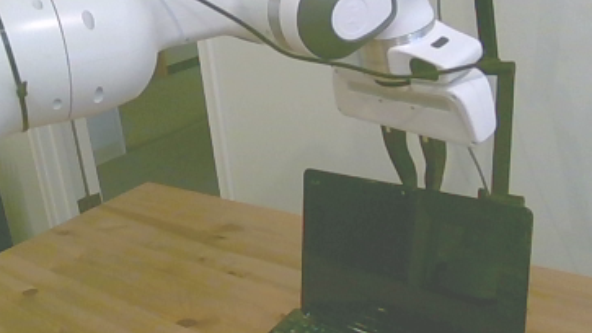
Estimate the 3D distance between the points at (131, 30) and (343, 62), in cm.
33.3
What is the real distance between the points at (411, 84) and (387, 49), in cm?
4.6
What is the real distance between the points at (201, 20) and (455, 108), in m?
0.268
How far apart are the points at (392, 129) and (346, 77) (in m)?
0.080
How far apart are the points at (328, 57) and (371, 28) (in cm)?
4.7
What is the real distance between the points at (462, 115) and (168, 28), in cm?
30.0
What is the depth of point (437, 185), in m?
0.733
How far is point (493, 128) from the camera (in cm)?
65.1
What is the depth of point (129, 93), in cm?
49.7
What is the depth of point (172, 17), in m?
0.614
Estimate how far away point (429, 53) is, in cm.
63.2
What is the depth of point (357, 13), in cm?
58.2
